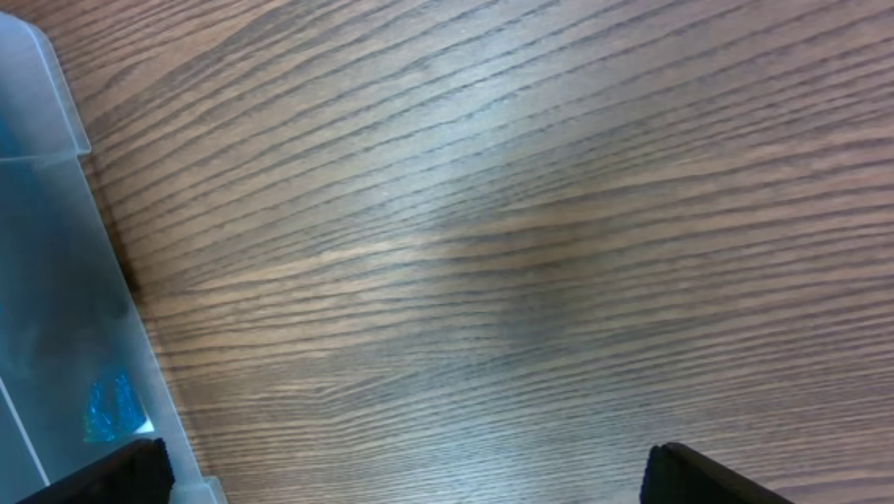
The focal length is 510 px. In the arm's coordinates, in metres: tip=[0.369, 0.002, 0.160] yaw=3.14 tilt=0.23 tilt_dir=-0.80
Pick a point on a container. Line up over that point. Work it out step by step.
Container: at (10, 304)
Where the gripper would land: (463, 265)
Gap right in the image ≈ -0.202 m
Gap up in the image ≈ -0.012 m
Image right, in the arm's axes = (cos(yaw), sin(yaw)) = (cos(3.14), sin(3.14)) = (-1.000, 0.002)
Image up, in the arm's axes = (-sin(yaw), cos(yaw)) = (-0.002, -1.000)
Move = gap right × image right + gap up × image up = -0.202 × (-1.000, 0.002) + (-0.012) × (-0.002, -1.000) = (0.202, 0.012) m
Goal = tip + move = (0.369, 0.002) + (0.202, 0.012) = (0.571, 0.014) m
Distance to move = √(0.202² + 0.012²) = 0.202 m
Lined up to begin with (within 0.02 m)? 0.202 ≥ 0.02, so no
